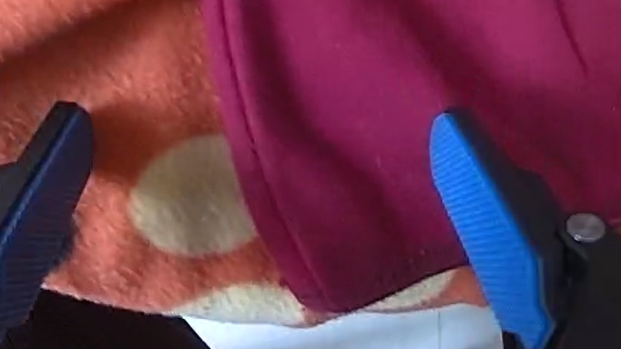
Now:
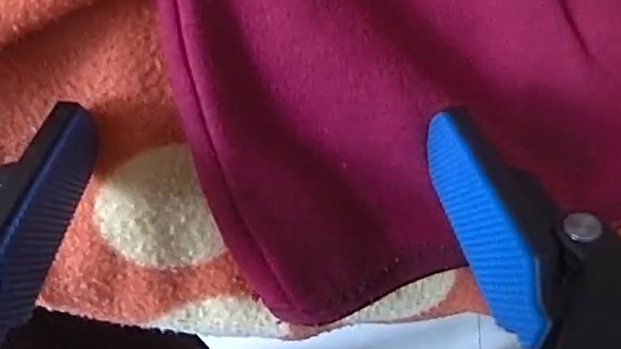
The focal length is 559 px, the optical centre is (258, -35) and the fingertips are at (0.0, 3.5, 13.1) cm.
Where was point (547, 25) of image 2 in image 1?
[549, 38]
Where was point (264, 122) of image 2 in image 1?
[301, 116]
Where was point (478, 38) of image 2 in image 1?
[489, 47]
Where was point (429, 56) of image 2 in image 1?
[447, 61]
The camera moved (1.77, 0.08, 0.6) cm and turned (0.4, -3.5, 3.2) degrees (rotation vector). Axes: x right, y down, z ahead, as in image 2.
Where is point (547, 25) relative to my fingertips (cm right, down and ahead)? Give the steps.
Match in image 1: (549, 38)
Lens distortion: too large to triangulate
Depth ≈ 14.5 cm
Right of the camera ≈ 8.4 cm
Down from the camera ≈ 1.8 cm
From the fingertips = (right, down, depth) - fingertips = (8.4, 1.8, 14.5) - (0.0, 3.5, 13.1) = (8.4, -1.7, 1.4) cm
Is that point where the fingertips would close? no
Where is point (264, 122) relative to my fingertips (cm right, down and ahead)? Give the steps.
Match in image 1: (301, 116)
Lens distortion: small
Without the rotation = (301, 116) rotated by (-0.4, 3.5, -3.2) degrees = (344, 118)
Disparity in x = 344 - 264 = 80 px
Pixels from centre = 344 - 258 = 86 px
Depth = (focal length * move right - pixels from centre * move ahead) / disparity = (559 * 1.77 - 86 * 0.6) / 80 = (989.43 - 51.6) / 80 = 937.83 / 80 = 11.7 cm
Right of the camera = (x - centre x) * depth / focal length = (264 - 258) * 11.7 / 559 = 0.1 cm
Down from the camera = (y - centre y) * depth / focal length = (122 - (-35)) * 11.7 / 559 = 3.3 cm
From the fingertips = (right, down, depth) - fingertips = (0.1, 3.3, 11.7) - (0.0, 3.5, 13.1) = (0.1, -0.2, -1.4) cm
Is that point where the fingertips would close? yes
